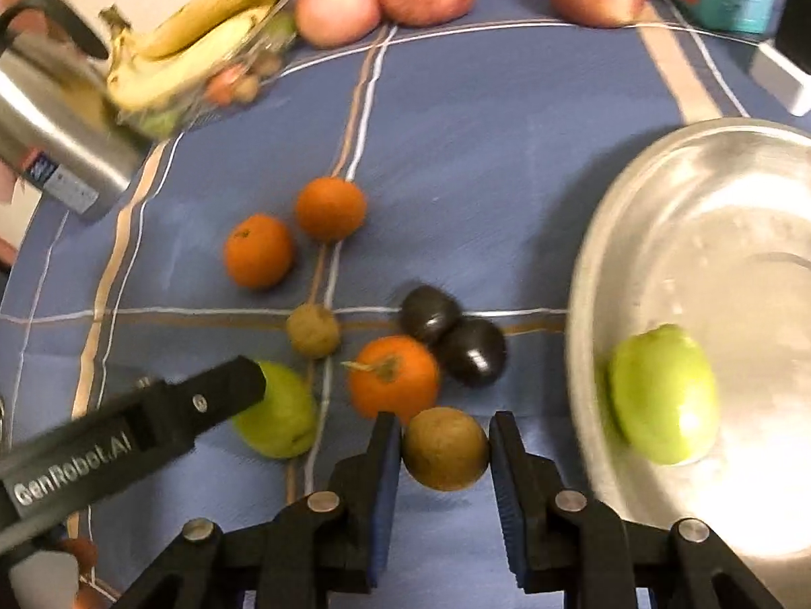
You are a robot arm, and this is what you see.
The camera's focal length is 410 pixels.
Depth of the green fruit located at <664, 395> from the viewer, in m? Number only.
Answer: 0.121
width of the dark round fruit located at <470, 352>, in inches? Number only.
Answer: 1.0
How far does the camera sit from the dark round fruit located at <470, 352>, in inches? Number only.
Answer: 6.2
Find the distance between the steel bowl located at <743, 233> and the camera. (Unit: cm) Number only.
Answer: 16.1
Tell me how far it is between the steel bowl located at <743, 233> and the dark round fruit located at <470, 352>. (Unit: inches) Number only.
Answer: 5.9
